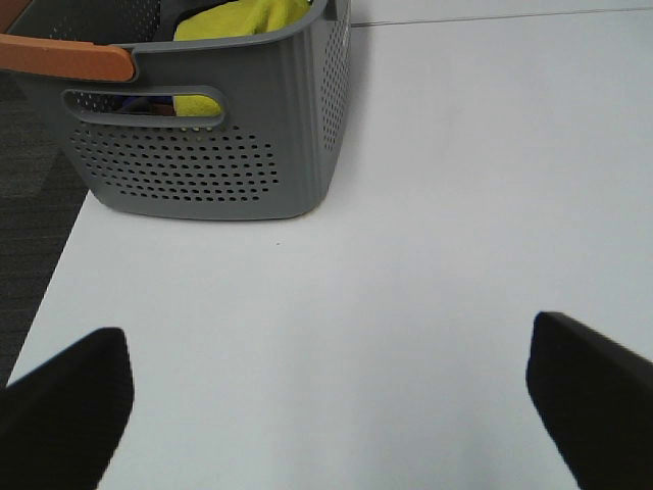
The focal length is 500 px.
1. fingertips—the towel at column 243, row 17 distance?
Approx. 17.7 inches
